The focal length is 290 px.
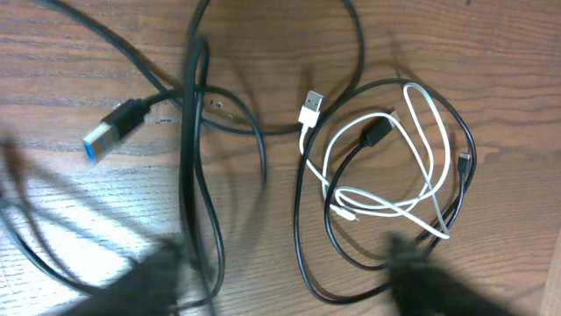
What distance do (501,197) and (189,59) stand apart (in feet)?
1.248

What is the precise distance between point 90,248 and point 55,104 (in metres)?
0.104

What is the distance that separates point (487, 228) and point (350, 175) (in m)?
0.217

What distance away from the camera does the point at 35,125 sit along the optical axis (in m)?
0.181

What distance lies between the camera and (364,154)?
26.4 centimetres

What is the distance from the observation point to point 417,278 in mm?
69

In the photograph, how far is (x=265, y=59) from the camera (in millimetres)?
219

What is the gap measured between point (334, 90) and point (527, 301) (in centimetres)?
43.2

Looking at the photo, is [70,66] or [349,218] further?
[349,218]

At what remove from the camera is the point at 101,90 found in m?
0.188

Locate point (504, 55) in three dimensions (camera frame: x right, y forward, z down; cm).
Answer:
(23.9, 29.7, -10.6)

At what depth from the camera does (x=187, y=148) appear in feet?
0.698

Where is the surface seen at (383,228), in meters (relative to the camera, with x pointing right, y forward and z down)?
(0.108, 0.289, 0.073)

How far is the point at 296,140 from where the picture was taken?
240 millimetres

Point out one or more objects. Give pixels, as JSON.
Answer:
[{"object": "blurred black strand", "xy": [194, 132]}, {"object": "blue-tipped plug", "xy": [110, 134]}, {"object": "white cable", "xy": [426, 185]}]

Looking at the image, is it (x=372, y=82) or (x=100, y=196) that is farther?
(x=372, y=82)

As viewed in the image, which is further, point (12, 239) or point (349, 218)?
point (349, 218)

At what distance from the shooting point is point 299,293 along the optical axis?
273 mm
